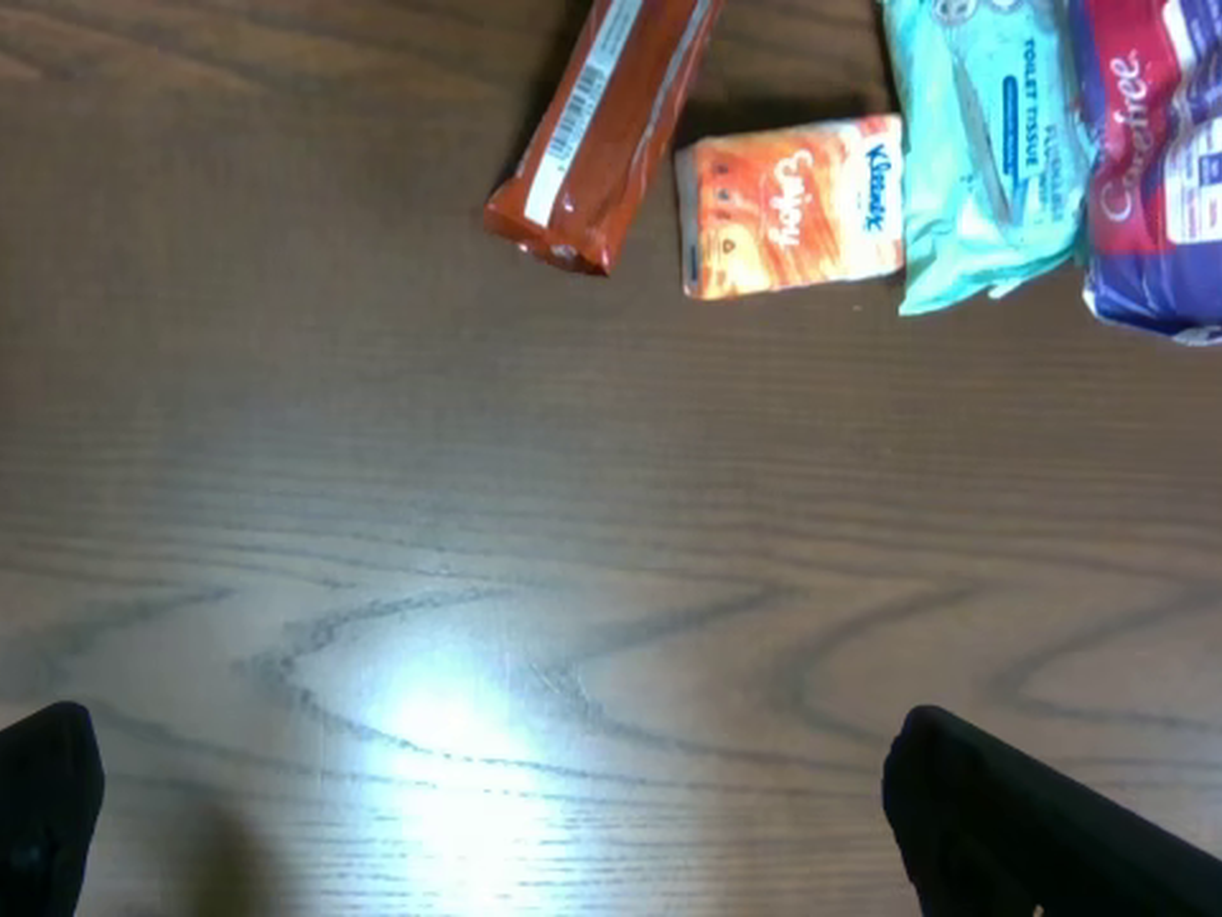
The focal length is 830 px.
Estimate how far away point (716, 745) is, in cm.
34.2
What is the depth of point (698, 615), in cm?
33.2
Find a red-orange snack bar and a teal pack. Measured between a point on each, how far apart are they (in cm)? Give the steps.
Red-orange snack bar: pixel (566, 202), depth: about 28.3 cm
Teal pack: pixel (996, 174), depth: about 27.1 cm
Gap in the image plane: about 14.1 cm
Depth gap = 28.3 - 27.1 = 1.2 cm
Total distance = sqrt(gap in the image plane^2 + depth gap^2) = sqrt(14.1^2 + 1.2^2) = 14.2 cm
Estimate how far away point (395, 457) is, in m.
0.31
